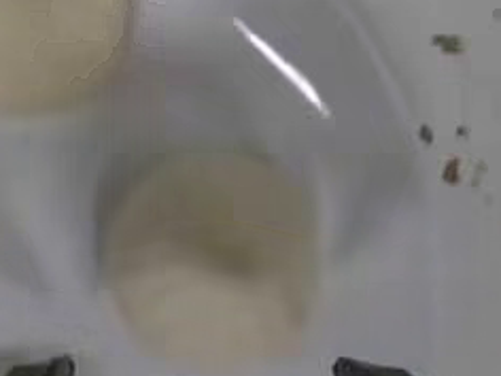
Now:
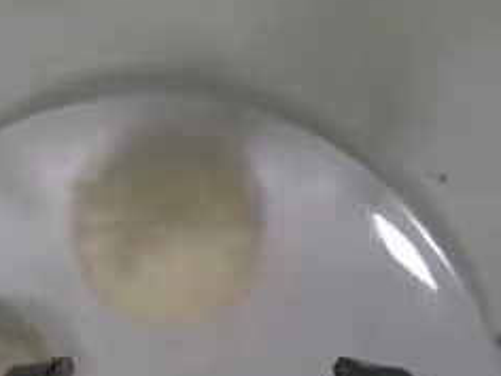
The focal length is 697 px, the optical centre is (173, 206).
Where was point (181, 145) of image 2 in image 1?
out of view
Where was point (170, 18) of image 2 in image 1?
out of view
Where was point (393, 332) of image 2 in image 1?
[301, 125]
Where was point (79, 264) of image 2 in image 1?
out of view
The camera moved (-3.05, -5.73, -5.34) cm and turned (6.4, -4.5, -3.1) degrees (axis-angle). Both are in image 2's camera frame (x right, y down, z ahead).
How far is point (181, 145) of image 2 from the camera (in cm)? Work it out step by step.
Match in image 1: out of view, so can't triangulate
Depth: about 31.5 cm
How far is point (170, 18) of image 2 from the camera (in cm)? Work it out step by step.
Match in image 1: out of view, so can't triangulate
Depth: about 34.0 cm
